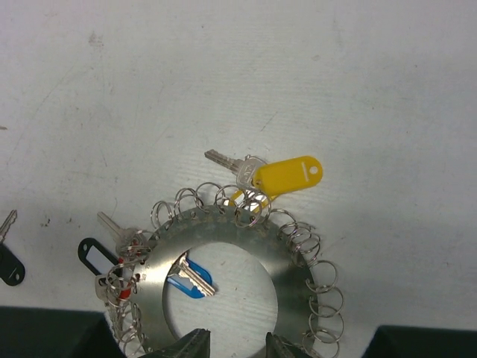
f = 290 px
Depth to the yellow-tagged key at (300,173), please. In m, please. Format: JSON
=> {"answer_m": 0.197}
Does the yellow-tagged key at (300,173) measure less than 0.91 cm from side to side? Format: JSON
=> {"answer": false}
